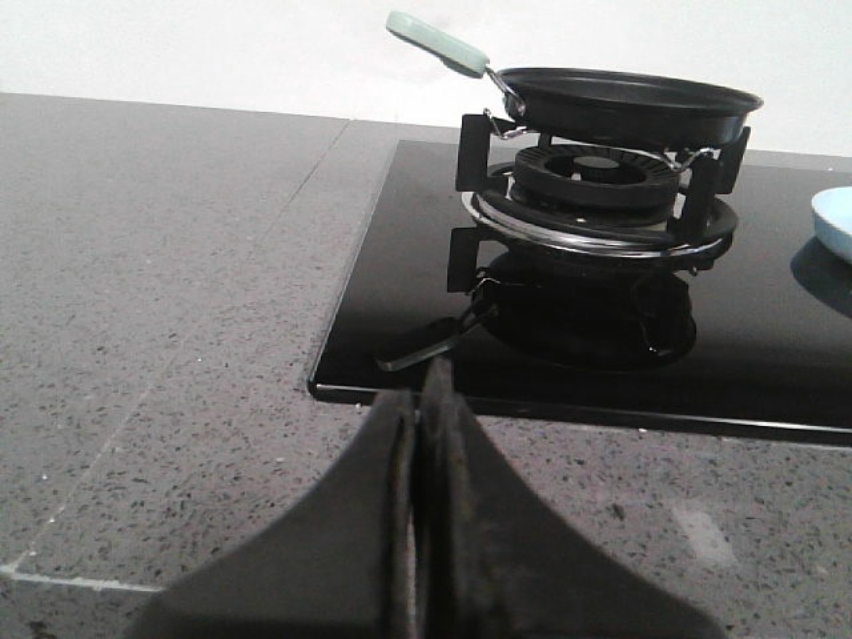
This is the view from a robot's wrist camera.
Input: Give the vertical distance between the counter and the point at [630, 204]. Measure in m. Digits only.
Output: 0.027
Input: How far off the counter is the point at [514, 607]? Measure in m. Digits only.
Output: 0.100
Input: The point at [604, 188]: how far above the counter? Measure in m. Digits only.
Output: 0.036
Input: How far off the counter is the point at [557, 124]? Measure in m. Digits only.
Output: 0.073
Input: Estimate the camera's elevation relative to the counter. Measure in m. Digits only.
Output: 0.149
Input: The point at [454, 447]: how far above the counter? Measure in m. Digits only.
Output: 0.086
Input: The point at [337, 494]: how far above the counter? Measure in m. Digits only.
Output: 0.092
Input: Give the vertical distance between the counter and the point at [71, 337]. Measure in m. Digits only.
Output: 0.000
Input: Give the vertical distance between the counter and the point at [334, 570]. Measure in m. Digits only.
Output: 0.098
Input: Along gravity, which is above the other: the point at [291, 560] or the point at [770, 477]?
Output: point at [291, 560]
